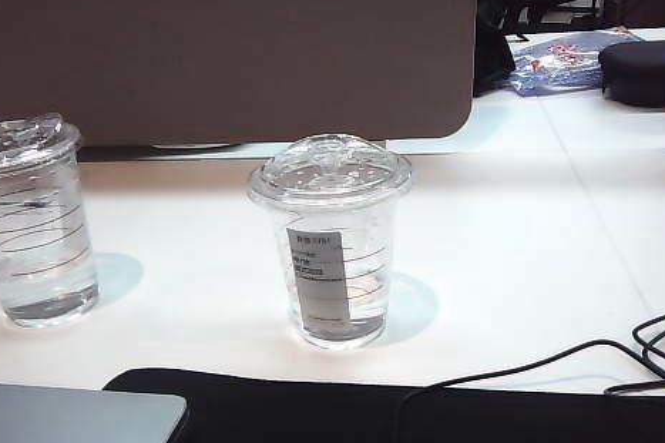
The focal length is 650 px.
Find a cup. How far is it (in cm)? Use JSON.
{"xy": [331, 190], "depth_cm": 34.4}
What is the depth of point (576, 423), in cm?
32.1
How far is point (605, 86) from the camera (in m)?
0.864
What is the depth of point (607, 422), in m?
0.320
